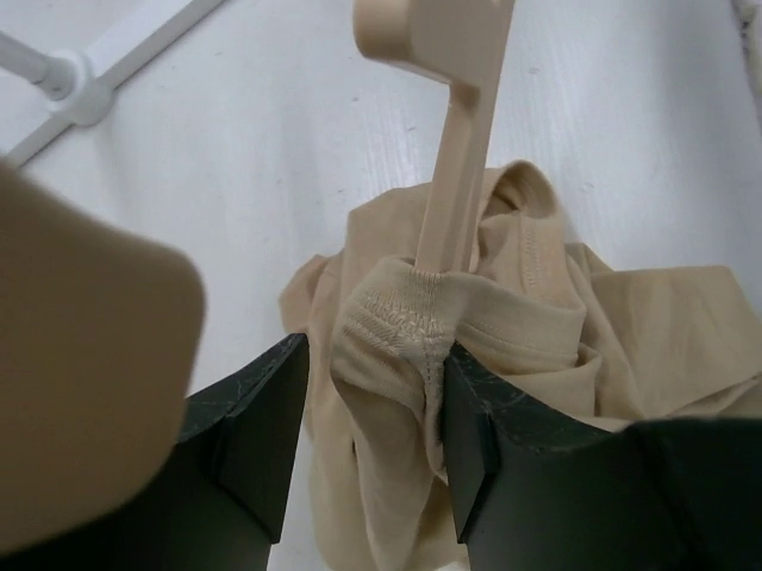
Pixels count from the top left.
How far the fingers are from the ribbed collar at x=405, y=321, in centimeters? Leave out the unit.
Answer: 2.0
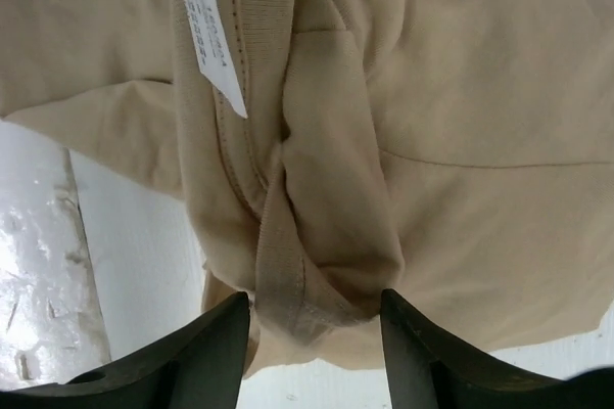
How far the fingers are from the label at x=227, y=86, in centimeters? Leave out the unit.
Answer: 7.8
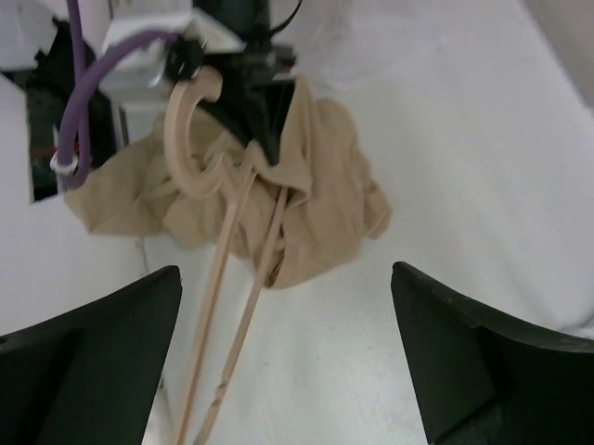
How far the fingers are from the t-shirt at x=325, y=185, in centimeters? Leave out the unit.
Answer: 29.6
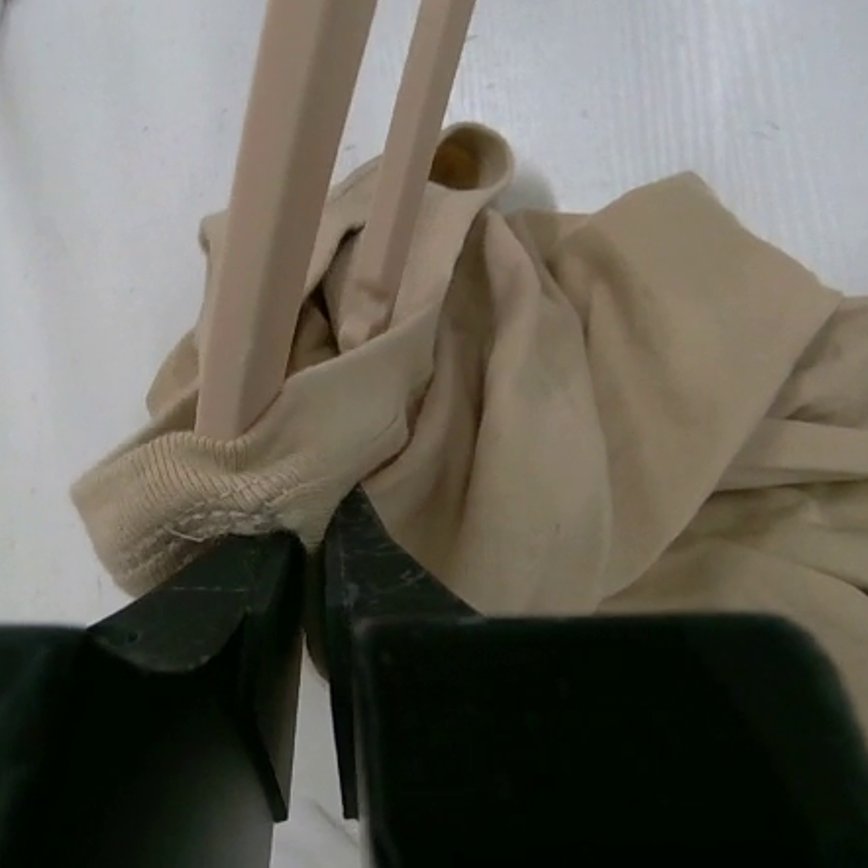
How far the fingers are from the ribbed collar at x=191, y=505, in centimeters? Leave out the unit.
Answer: 4.1
